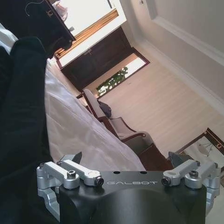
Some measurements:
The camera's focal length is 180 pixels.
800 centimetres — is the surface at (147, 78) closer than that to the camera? yes
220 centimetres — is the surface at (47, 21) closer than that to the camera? no
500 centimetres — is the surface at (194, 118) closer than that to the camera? yes
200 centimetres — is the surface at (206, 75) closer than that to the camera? no
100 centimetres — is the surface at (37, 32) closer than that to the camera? no
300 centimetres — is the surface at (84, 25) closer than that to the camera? no
